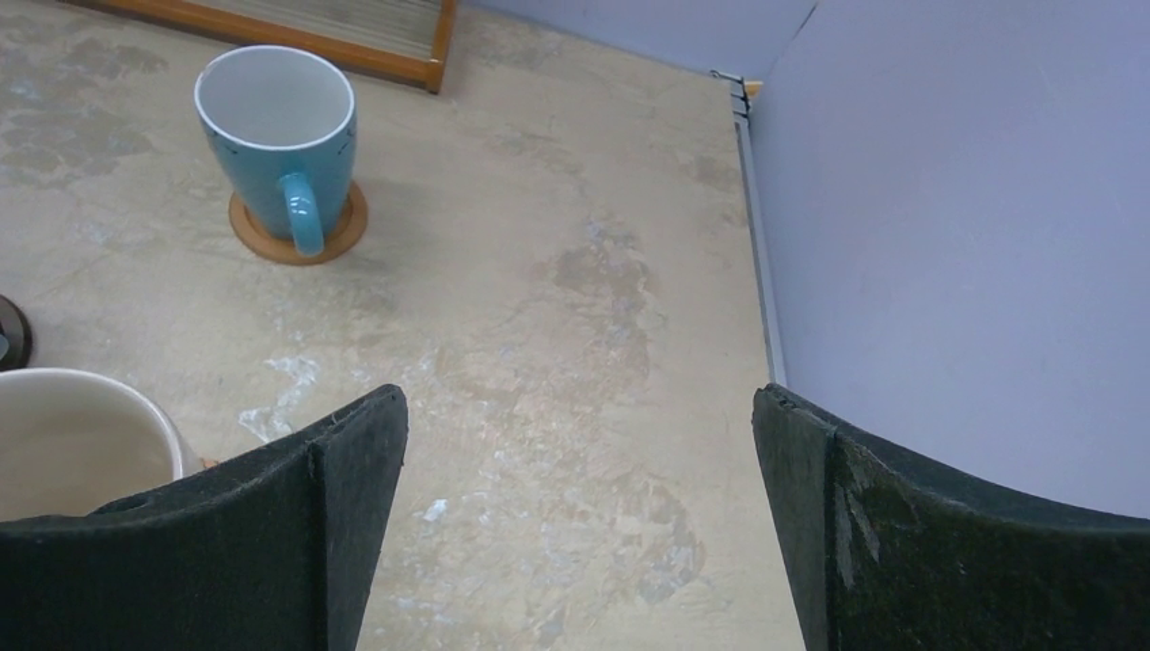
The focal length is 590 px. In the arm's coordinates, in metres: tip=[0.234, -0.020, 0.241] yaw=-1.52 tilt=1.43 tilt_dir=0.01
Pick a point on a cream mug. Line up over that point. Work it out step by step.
Cream mug: pixel (94, 446)
Going straight down, the gripper lands at: (478, 558)
Gap right in the image: about -0.168 m
Gap up in the image: about 0.019 m
Image right, in the arm's axes = (cos(yaw), sin(yaw)) = (cos(-1.52), sin(-1.52)) = (0.051, -0.999)
Image up, in the arm's axes = (-sin(yaw), cos(yaw)) = (0.999, 0.051)
Move = gap right * image right + gap up * image up = -0.168 * (0.051, -0.999) + 0.019 * (0.999, 0.051) = (0.010, 0.169) m
Target = tip + move = (0.234, -0.020) + (0.010, 0.169) = (0.244, 0.149) m
Distance to move = sqrt(0.010^2 + 0.169^2) = 0.169 m
Lined up before the move (within 0.02 m)? 0.169 >= 0.02, so no
